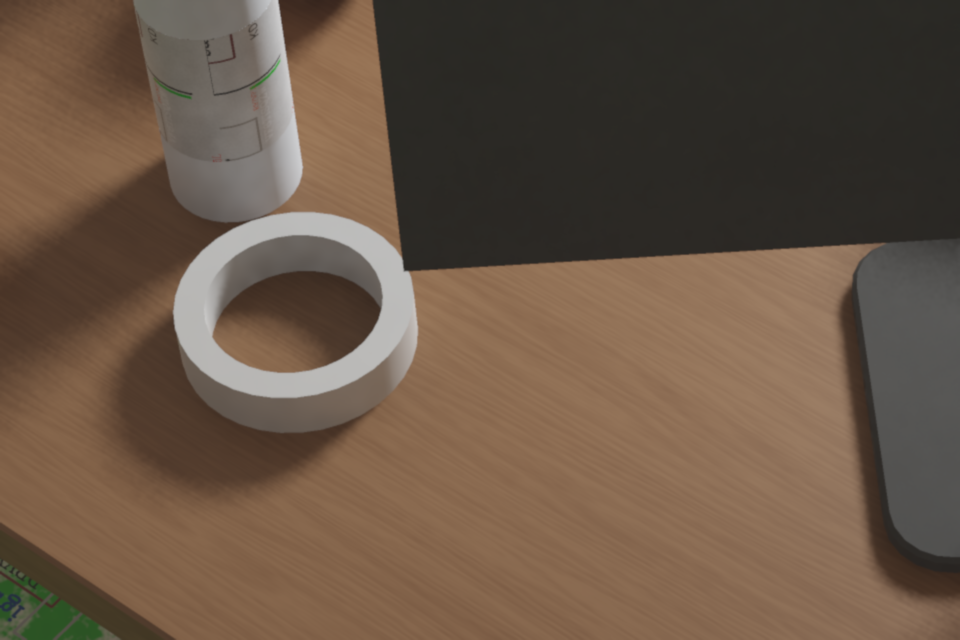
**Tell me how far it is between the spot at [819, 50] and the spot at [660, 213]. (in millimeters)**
102 mm

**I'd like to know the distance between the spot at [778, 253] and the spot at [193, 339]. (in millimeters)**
257 mm

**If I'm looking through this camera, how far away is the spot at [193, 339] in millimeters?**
1268 mm

